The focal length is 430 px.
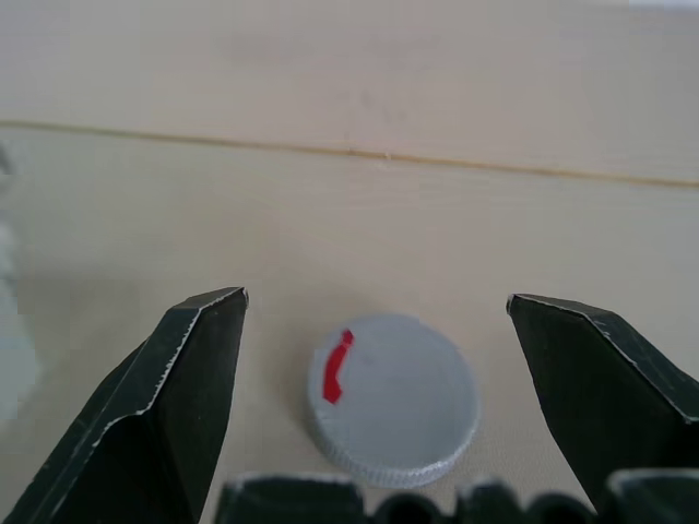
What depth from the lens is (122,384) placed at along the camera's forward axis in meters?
0.061

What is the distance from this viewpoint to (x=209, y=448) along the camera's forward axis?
76 millimetres

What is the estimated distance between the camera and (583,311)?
0.077 meters

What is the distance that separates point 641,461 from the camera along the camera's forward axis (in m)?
0.063

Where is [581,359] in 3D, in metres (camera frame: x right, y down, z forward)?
(0.041, 0.017, 0.074)

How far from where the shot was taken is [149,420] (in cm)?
5.8

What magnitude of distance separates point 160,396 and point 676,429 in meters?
0.071

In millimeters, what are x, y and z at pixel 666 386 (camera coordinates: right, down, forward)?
(46, 18, 61)

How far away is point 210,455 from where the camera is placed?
7.6 centimetres

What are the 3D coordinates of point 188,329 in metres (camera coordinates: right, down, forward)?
(-0.025, 0.011, 0.070)

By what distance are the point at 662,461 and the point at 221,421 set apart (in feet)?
0.236

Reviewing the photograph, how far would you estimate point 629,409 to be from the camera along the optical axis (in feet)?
0.212

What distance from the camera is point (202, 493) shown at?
0.072 meters

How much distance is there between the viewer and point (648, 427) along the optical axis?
0.062 meters
